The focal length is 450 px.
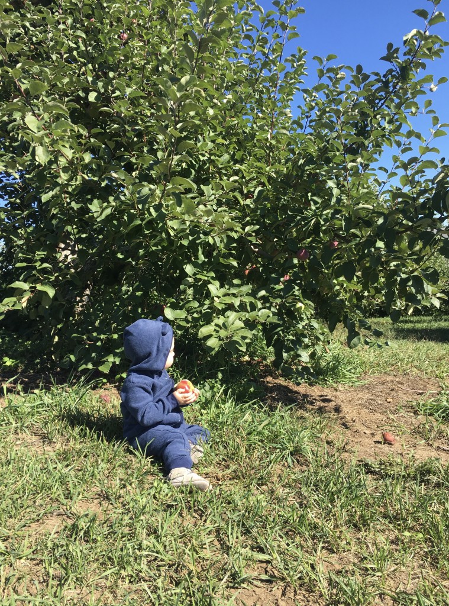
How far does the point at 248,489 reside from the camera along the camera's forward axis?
1.96m

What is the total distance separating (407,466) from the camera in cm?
220

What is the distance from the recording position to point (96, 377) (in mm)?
3404

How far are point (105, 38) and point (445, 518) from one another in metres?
3.46

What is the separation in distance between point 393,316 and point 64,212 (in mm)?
2199

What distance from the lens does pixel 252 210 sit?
308cm

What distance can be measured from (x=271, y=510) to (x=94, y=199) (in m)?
2.03

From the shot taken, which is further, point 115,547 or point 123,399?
point 123,399

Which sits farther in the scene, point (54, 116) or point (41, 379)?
point (41, 379)

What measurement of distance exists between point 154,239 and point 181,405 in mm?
1019

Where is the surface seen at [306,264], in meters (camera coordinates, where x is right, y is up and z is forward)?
(0.56, 0.27, 3.06)

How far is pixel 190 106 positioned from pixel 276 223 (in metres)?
1.13

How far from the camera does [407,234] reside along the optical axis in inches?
90.9

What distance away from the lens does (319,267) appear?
282cm

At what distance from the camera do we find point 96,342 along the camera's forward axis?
3.11 m

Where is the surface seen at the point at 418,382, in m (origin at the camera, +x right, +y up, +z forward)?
(1.59, -0.65, 3.65)

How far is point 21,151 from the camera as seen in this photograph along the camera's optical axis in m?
3.17

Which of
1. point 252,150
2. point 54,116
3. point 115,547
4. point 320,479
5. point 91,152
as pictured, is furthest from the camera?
point 91,152

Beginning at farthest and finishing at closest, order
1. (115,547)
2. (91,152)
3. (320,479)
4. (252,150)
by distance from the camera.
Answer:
1. (91,152)
2. (252,150)
3. (320,479)
4. (115,547)

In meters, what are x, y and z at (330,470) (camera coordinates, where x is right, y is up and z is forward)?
(0.50, -0.79, 2.10)

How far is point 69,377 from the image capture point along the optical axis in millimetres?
3195

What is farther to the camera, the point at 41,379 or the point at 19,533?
the point at 41,379

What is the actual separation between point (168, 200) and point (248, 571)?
176 centimetres
